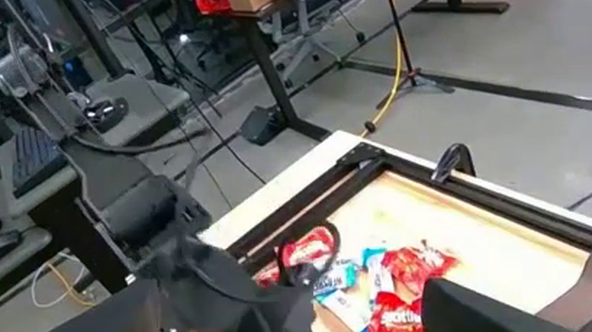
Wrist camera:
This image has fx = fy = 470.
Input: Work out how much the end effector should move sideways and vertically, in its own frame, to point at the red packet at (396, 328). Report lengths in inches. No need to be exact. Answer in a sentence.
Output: The in-plane displacement from the gripper axis to the red packet at (396, 328) amounts to 6 in right and 10 in down.
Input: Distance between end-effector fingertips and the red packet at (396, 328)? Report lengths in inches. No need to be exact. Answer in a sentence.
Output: The separation between the fingertips and the red packet at (396, 328) measures 18 in.
